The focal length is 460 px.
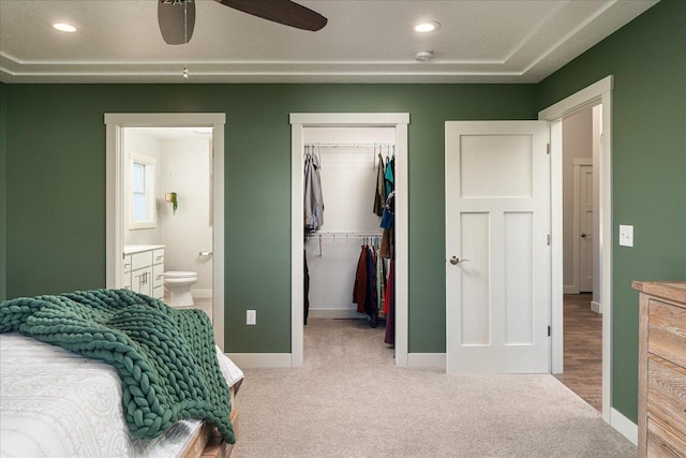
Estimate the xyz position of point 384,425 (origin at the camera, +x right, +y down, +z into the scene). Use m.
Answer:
(0.24, 1.14, 2.65)

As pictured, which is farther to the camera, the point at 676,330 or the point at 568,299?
the point at 568,299

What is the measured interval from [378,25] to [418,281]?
1979 millimetres

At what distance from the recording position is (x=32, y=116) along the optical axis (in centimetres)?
373

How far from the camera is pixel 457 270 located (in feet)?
11.6

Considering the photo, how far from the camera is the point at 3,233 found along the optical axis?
12.2 ft

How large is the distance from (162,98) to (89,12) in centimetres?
116

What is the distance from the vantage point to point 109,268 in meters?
3.73

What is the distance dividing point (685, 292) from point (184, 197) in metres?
6.43

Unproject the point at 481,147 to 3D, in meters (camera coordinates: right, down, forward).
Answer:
(1.08, -0.64, 3.57)

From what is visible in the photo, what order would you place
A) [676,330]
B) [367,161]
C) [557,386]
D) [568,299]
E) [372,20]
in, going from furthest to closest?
1. [568,299]
2. [367,161]
3. [557,386]
4. [372,20]
5. [676,330]

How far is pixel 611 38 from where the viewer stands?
2701mm

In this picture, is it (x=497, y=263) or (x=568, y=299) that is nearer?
(x=497, y=263)

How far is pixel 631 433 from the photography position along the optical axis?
2.49m

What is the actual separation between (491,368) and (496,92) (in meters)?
2.21

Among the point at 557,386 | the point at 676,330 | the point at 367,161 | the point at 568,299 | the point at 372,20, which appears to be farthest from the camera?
the point at 568,299

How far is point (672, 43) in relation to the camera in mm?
2227

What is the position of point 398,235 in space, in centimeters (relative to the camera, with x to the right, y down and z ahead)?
(45, 5, 374)

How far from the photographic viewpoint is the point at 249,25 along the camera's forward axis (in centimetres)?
274

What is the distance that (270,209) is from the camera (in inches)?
147

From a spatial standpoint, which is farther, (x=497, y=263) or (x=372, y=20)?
(x=497, y=263)

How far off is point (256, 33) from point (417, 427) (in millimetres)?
2563

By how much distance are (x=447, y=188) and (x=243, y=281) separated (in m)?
1.80
